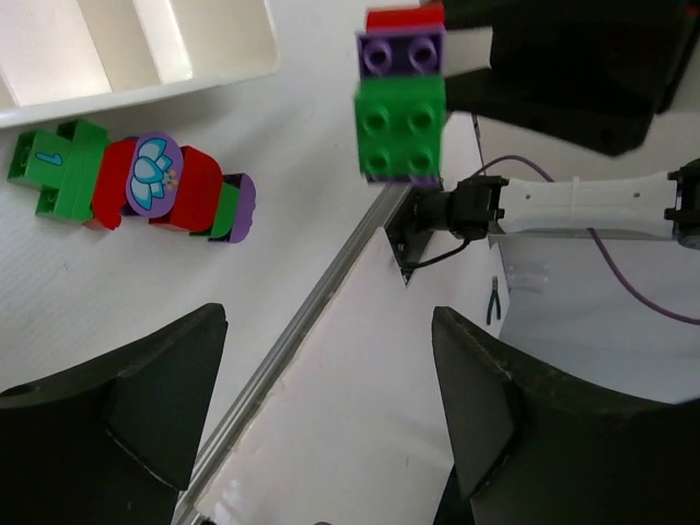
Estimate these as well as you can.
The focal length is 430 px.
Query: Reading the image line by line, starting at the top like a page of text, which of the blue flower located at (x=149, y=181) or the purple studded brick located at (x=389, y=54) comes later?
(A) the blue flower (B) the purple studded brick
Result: A
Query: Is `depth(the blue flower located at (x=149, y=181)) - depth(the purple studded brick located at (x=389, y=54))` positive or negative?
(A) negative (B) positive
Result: B
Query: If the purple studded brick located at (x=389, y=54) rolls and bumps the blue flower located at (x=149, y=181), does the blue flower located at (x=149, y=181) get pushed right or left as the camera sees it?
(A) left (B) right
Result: A
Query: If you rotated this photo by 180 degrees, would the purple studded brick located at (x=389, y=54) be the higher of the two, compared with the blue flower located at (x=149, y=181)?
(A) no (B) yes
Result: A
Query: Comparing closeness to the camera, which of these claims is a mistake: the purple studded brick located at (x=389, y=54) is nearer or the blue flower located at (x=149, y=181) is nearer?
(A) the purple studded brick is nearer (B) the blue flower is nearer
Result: B
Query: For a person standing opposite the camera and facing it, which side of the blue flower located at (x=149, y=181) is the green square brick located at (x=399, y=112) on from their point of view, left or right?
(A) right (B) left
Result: B
